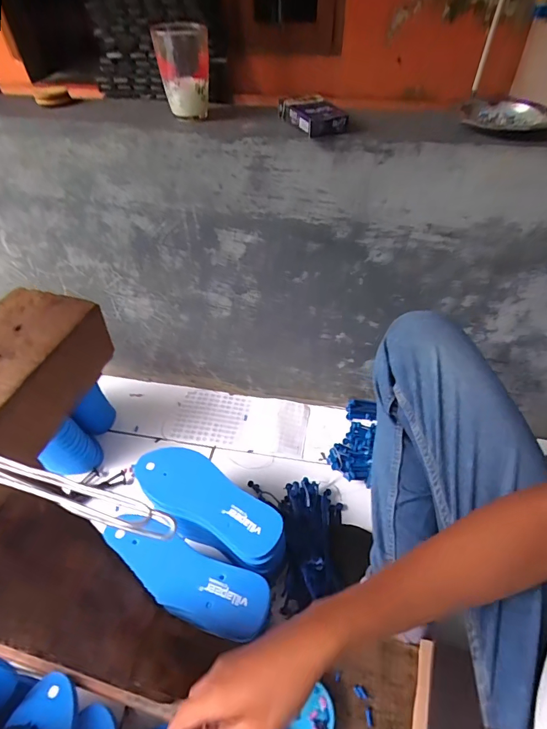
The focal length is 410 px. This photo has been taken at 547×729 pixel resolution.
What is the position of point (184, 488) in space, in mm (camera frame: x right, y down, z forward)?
(-132, 184, 603)

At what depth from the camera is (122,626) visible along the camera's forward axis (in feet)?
1.122

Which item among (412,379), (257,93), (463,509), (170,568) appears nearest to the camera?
(463,509)

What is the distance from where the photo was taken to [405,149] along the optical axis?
0.478 m

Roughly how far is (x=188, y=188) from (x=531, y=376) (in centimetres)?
62.2

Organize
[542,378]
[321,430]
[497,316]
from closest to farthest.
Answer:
[497,316], [542,378], [321,430]

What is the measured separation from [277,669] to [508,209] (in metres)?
0.554

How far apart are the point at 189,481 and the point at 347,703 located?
1.080ft

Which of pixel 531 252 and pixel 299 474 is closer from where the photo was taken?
pixel 531 252

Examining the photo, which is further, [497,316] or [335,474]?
[335,474]

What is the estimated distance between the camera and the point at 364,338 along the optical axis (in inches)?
27.65

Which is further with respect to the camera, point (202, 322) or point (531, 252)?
point (202, 322)

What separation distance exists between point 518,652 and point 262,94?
7.775 ft

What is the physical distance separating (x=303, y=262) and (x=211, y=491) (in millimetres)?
370

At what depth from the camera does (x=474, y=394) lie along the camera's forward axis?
0.450 metres

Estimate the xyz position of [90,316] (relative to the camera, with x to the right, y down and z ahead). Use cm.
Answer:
(-9.8, -2.6, 21.8)

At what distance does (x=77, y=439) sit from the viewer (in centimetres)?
70.3

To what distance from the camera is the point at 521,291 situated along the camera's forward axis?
577 mm

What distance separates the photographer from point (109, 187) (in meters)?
0.598

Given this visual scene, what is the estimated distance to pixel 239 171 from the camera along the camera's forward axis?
54.1cm

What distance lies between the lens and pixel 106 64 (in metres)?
1.786

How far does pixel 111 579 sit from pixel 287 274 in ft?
1.561

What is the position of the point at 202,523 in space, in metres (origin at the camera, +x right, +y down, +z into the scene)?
(-0.102, 0.226, 0.580)
